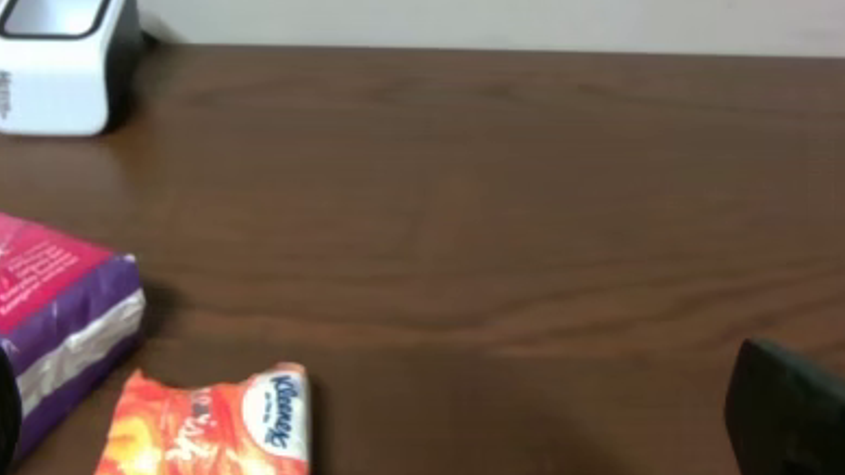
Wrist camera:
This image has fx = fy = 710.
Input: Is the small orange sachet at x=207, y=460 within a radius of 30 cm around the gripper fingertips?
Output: yes
